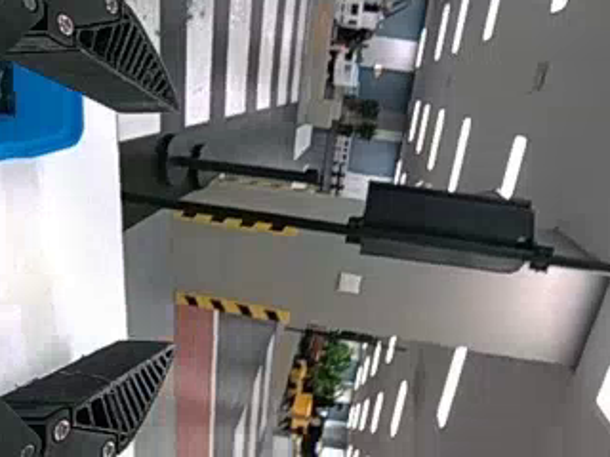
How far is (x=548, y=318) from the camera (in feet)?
8.163

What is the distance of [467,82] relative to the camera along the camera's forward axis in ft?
22.657

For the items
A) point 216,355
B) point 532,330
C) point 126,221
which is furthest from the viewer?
point 216,355

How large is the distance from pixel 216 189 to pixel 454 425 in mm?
3906

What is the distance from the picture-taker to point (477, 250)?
1.661 m

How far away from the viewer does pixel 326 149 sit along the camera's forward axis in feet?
35.243

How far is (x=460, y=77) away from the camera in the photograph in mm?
7550

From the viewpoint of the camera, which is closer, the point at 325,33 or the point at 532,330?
the point at 532,330

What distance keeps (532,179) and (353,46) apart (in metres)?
6.762

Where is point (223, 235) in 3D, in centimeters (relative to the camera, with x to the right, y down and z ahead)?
(-50.7, 4.2, 264.0)

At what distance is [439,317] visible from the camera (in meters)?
2.604

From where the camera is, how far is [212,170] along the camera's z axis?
2.550 meters

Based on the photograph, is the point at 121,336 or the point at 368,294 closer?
the point at 121,336

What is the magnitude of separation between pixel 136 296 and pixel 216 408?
99.57 inches

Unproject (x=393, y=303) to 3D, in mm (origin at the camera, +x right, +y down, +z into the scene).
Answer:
(570, 483, 2619)

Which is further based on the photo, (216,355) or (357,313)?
(216,355)

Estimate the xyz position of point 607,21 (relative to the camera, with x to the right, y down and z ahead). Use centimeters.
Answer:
(219.1, -150.4, 284.6)

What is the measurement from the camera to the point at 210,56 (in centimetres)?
282.0

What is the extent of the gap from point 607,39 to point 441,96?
6.027 m

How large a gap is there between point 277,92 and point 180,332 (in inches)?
125.35

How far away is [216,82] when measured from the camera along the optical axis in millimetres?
3034

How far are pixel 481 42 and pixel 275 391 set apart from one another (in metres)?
7.454

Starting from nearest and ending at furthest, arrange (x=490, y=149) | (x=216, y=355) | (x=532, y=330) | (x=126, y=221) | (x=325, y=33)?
1. (x=126, y=221)
2. (x=532, y=330)
3. (x=216, y=355)
4. (x=490, y=149)
5. (x=325, y=33)
